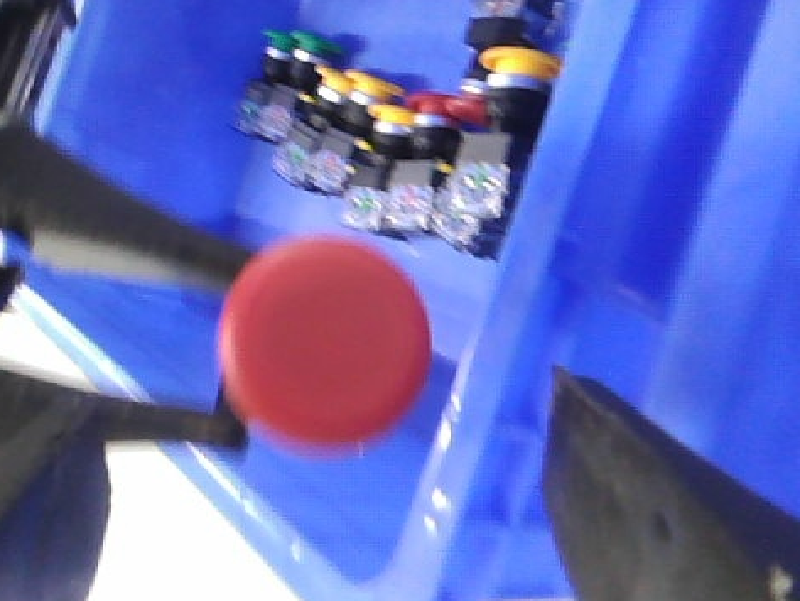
If the yellow button at (503, 58)'s image x-coordinate (increasing rightward) were mistakenly reported using the red button at (323, 323)'s, would the value be too small or too large?
too small
Is it accurate to tell a viewer of this photo that the red button at (323, 323) sits on the left side of the yellow button at (503, 58)?
yes
Suppose the image is mirrored so that its top and bottom trade places. Is the blue crate at (675, 147) then on the right or left side?
right
